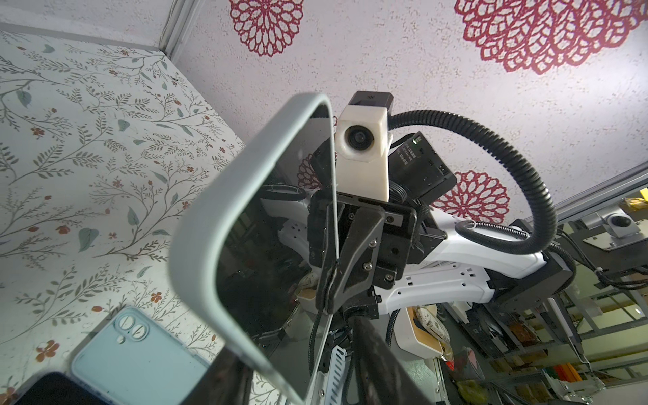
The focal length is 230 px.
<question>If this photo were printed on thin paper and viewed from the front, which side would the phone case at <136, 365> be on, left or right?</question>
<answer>left</answer>
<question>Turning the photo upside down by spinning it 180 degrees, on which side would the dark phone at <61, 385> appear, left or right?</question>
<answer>right</answer>
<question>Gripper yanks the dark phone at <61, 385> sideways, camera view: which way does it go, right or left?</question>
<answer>right</answer>
